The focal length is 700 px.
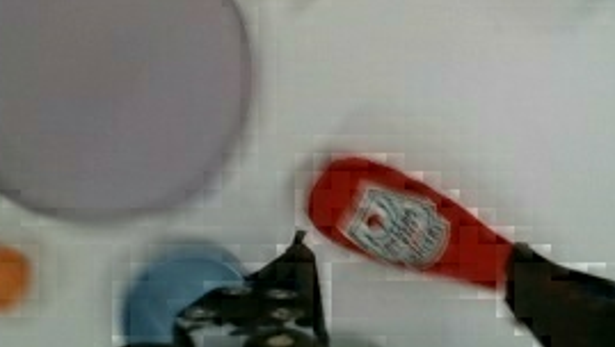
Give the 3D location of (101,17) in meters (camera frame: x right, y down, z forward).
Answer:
(-0.157, -0.120, 0.534)

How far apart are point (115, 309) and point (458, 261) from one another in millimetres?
271

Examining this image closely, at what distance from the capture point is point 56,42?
53.1 centimetres

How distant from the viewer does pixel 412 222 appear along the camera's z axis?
21.63 inches

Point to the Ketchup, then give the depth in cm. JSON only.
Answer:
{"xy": [405, 227], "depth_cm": 54.9}

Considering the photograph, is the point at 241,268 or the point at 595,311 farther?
the point at 241,268

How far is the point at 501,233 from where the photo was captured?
22.93 inches

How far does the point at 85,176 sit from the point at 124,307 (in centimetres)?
10.9

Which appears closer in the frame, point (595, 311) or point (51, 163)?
point (595, 311)

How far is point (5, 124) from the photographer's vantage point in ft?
1.755

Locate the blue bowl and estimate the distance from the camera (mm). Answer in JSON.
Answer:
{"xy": [177, 291], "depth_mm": 549}

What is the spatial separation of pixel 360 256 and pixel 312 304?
450mm

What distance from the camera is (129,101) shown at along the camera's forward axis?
0.541 m

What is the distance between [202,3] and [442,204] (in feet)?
0.796

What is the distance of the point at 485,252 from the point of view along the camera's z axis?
54.8 cm

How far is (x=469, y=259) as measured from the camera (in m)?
0.548

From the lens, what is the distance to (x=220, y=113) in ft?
1.802

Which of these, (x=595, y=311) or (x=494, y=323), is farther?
(x=494, y=323)

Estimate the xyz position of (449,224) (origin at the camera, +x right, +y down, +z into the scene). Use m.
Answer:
(0.108, 0.040, 0.550)
